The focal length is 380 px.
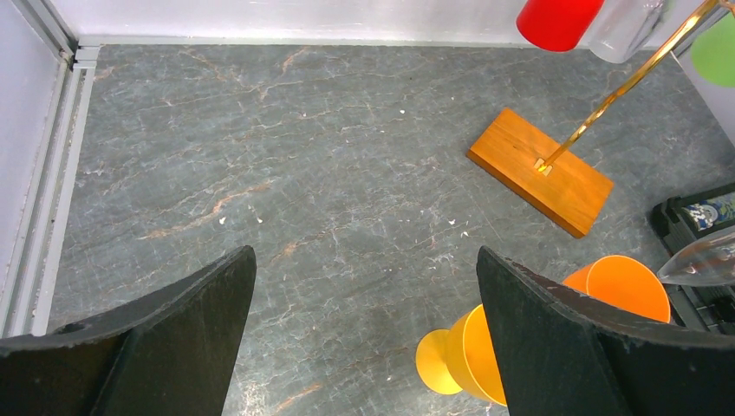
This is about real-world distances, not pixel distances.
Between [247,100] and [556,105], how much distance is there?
1.749 feet

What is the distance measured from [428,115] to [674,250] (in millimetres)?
429

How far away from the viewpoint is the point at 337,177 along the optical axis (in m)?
0.542

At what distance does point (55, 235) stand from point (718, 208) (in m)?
0.900

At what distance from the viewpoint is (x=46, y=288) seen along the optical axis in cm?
42.5

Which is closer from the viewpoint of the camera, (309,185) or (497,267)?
(497,267)

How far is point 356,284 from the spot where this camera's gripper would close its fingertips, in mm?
340

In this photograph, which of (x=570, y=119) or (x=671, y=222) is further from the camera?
(x=570, y=119)

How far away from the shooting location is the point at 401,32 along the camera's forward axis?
68.1 centimetres

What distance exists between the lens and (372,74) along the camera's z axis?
63.6cm

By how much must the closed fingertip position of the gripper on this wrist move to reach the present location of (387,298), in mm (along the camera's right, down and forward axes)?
(19, 95, 329)

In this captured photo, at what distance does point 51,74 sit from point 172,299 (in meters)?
0.692

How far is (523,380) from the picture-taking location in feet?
0.344

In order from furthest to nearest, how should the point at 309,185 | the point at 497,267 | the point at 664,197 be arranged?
the point at 664,197 > the point at 309,185 > the point at 497,267

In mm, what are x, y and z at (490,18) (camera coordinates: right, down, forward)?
(218, -356, 694)

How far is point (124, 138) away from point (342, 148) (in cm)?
30.5

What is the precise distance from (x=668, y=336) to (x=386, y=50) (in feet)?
2.213

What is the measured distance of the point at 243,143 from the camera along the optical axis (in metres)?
0.542

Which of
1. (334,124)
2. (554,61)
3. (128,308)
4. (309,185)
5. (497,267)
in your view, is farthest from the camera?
(554,61)

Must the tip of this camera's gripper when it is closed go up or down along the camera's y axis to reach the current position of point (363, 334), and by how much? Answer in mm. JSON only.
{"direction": "down", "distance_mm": 134}

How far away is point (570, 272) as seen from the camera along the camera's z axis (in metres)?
0.534

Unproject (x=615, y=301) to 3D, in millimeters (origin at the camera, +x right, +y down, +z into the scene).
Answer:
(258, 98, 395)

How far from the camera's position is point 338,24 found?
65.0cm

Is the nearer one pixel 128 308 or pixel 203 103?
pixel 128 308

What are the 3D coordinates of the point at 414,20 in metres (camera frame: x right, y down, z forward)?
(0.074, -0.340, 0.670)

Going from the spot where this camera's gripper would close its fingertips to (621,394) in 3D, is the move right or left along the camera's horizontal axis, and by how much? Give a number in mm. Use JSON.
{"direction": "right", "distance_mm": 45}

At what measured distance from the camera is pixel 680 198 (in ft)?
1.828
